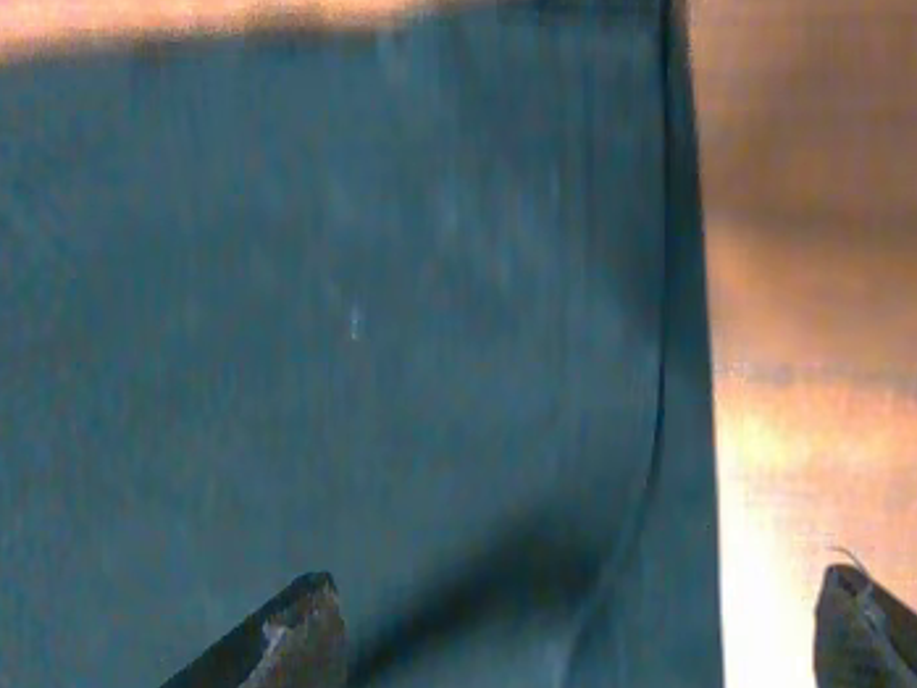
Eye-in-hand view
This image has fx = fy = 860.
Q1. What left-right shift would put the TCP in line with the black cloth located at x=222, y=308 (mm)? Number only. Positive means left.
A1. 75

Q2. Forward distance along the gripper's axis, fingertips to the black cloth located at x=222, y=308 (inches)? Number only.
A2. 3.7

